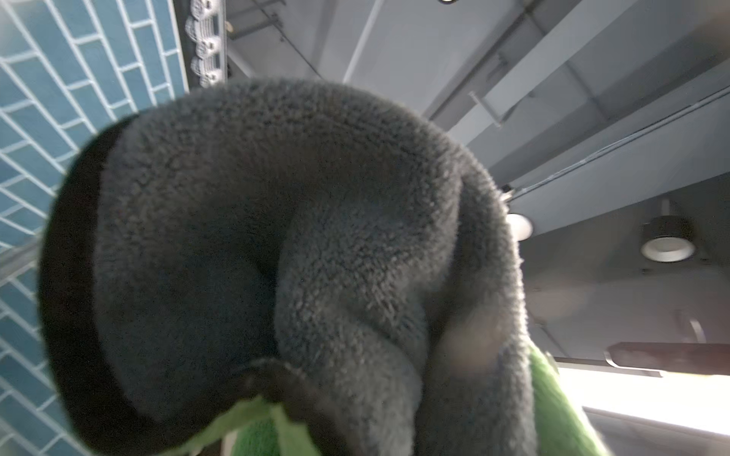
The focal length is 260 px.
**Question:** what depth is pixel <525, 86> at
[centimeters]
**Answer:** About 129.4 cm.

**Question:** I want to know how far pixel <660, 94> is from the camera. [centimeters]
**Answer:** About 129.5 cm.

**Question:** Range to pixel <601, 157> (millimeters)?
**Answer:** About 1476 mm.

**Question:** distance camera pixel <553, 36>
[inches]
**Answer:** About 45.0 in.

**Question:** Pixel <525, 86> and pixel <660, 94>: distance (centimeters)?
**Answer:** About 68.6 cm.

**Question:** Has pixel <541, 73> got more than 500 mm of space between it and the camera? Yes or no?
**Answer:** Yes.

